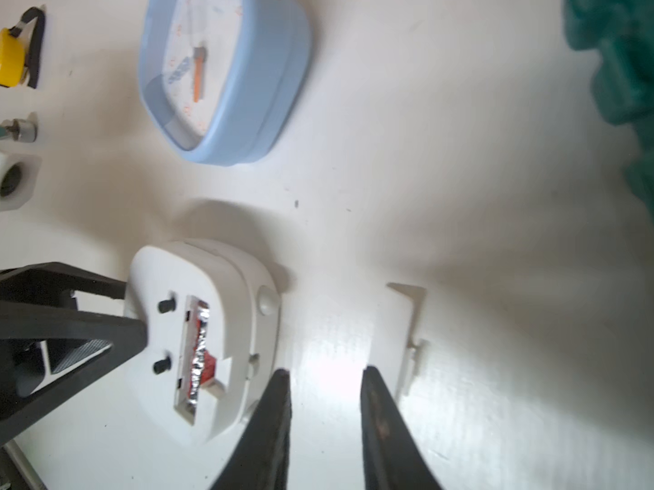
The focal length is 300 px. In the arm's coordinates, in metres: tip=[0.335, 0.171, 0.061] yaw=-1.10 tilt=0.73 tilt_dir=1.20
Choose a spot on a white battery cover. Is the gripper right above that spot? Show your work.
White battery cover: pixel (392, 336)
Spot straight below the gripper: (376, 340)
Error right in the picture ≈ 0.007 m
Error up in the picture ≈ 0.002 m
Picture right, in the arm's axes = (cos(yaw), sin(yaw)) = (cos(-1.10), sin(-1.10)) = (0.454, -0.891)
Picture up, in the arm's axes = (-sin(yaw), cos(yaw)) = (0.891, 0.454)
Move = error right × picture right + error up × picture up = 0.007 × (0.454, -0.891) + 0.002 × (0.891, 0.454) = (0.005, -0.005) m
New position = tip + move = (0.335, 0.171) + (0.005, -0.005) = (0.340, 0.166) m
Distance to move = √(0.005² + (-0.005)²) = 0.007 m
Lined up (within 0.02 m)? 0.007 < 0.02, so yes
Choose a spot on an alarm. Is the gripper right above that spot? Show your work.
Alarm: pixel (235, 286)
Spot straight below the gripper: (376, 340)
Error right in the picture ≈ -0.063 m
Error up in the picture ≈ 0.020 m
Picture right, in the arm's axes = (cos(yaw), sin(yaw)) = (cos(-1.10), sin(-1.10)) = (0.454, -0.891)
Picture up, in the arm's axes = (-sin(yaw), cos(yaw)) = (0.891, 0.454)
Move = error right × picture right + error up × picture up = -0.063 × (0.454, -0.891) + 0.020 × (0.891, 0.454) = (-0.011, 0.065) m
New position = tip + move = (0.335, 0.171) + (-0.011, 0.065) = (0.324, 0.236) m
Distance to move = √((-0.011)² + 0.065²) = 0.066 m
Lined up (within 0.02 m)? 0.066 ≥ 0.02, so no
